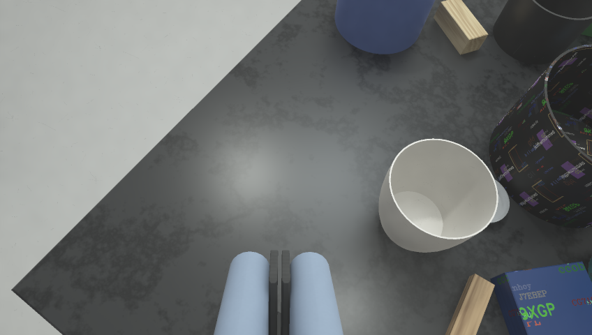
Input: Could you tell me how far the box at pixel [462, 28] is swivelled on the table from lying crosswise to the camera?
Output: Roughly 68 degrees.
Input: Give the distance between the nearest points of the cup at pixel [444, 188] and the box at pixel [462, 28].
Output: Roughly 19.6 cm.
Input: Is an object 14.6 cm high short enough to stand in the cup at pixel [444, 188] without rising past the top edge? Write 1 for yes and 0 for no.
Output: 0
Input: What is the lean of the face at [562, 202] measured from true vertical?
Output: Roughly 0 degrees.
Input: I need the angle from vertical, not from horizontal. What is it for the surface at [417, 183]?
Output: Roughly 19 degrees.
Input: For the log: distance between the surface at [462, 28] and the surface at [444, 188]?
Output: Roughly 21.8 cm.
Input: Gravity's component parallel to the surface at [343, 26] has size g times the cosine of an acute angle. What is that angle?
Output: Roughly 1 degree.
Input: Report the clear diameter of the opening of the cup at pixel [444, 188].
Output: Roughly 8.6 cm.
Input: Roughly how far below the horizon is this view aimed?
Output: Roughly 63 degrees.
